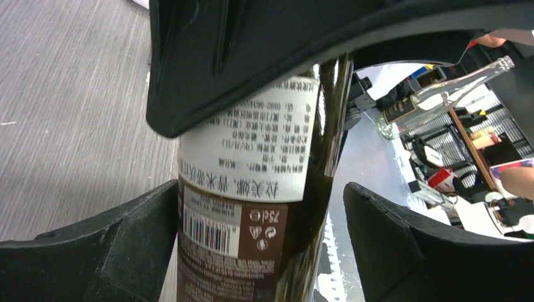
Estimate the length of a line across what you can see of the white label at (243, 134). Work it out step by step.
Physical size ~ 4.0 cm
Endpoints: (197, 127), (309, 144)
Apparent size = sqrt((309 - 197)**2 + (144 - 127)**2) = 113 px
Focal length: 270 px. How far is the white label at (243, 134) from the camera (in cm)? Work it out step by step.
Distance = focal length * physical size / apparent size = 270 * 4.0 / 113 = 9.6 cm
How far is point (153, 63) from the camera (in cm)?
9.0
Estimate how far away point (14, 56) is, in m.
0.22
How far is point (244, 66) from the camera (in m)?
0.08
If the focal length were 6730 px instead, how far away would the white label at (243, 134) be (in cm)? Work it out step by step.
Distance = focal length * physical size / apparent size = 6730 * 4.0 / 113 = 238.2 cm
